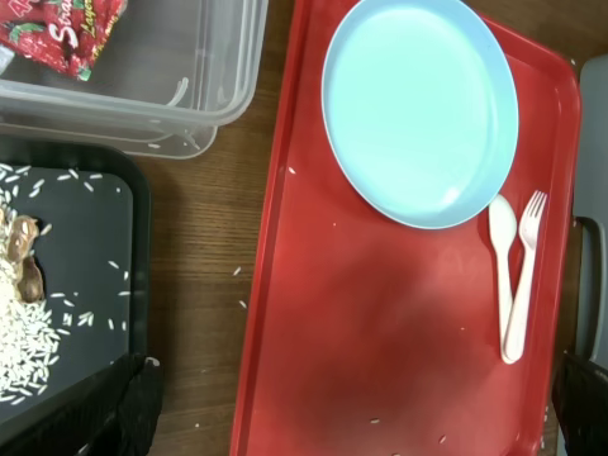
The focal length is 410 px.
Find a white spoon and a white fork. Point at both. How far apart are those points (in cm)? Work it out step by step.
White spoon: pixel (502, 214), depth ≈ 36.9 cm
White fork: pixel (532, 213), depth ≈ 38.8 cm
Gap in the image plane ≈ 3.6 cm
Depth gap = 38.8 - 36.9 = 1.9 cm
Total distance = sqrt(gap in the image plane^2 + depth gap^2) = sqrt(3.6^2 + 1.9^2) = 4.1 cm
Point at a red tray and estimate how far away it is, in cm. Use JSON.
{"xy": [373, 343], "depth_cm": 32.1}
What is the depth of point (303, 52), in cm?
28.8
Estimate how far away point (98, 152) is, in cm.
22.3
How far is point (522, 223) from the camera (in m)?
0.38
